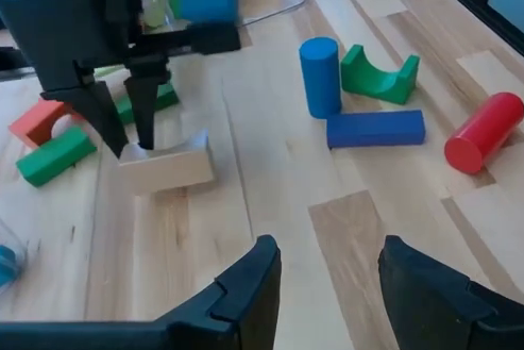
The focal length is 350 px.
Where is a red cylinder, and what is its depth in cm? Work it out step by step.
Location: (476, 139)
Edges: (453, 166), (515, 96)
Size in the image = √((515 − 453)² + (166 − 96)²) = 94 px
Physical size ≈ 6.6 cm
Depth = focal length × physical size / size in the image = 350 × 6.6 / 94 = 24.6 cm
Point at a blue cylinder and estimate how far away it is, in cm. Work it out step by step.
Location: (318, 51)
Edges: (304, 79), (339, 76)
Size in the image = √((339 − 304)² + (79 − 76)²) = 35 px
Physical size ≈ 2.7 cm
Depth = focal length × physical size / size in the image = 350 × 2.7 / 35 = 27.0 cm
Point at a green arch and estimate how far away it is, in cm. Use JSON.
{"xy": [389, 86], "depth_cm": 29.0}
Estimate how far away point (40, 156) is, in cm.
30.1
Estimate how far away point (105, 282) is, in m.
0.239
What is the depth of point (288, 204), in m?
0.255
